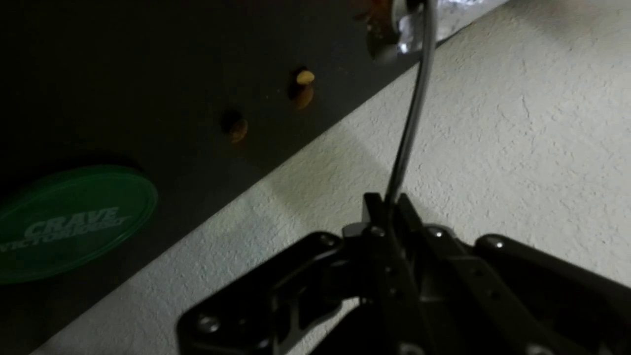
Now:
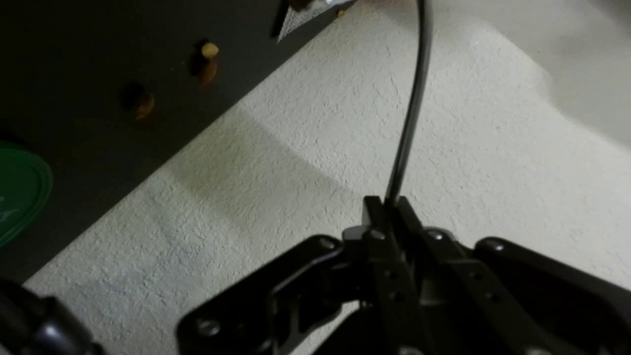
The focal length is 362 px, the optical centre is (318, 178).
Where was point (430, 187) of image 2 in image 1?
[556, 235]
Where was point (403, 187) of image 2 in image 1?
[519, 231]
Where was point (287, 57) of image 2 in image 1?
[399, 74]
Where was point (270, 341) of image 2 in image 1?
on the gripper
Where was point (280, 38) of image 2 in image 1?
[388, 57]
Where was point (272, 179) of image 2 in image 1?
hidden
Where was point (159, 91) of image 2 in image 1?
[255, 117]
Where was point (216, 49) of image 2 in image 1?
[311, 76]
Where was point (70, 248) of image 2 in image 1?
[181, 243]
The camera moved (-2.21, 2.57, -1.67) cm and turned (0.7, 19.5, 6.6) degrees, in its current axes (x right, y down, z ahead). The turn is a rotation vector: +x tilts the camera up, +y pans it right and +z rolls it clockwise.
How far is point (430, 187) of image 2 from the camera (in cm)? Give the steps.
In image 1: (556, 235)
Lens distortion: small
Corrected for the turn = (556, 235) rotated by (-0.7, -19.5, -6.6) degrees = (412, 214)
Disparity in y = 214 − 187 = 27 px
Pixels from centre = 214 − 178 = 36 px
Depth = (focal length × move down − pixels from centre × move ahead) / disparity = (362 × 2.57 − 36 × (-1.67)) / 27 = (930.34 − (-60.12)) / 27 = 990.46 / 27 = 36.7 cm
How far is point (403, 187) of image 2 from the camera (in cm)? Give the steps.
In image 1: (519, 231)
Lens distortion: small
Corrected for the turn = (519, 231) rotated by (-0.7, -19.5, -6.6) degrees = (383, 215)
Disparity in y = 215 − 187 = 28 px
Pixels from centre = 215 − 178 = 37 px
Depth = (focal length × move down − pixels from centre × move ahead) / disparity = (362 × 2.57 − 37 × (-1.67)) / 28 = (930.34 − (-61.79)) / 28 = 992.13 / 28 = 35.4 cm
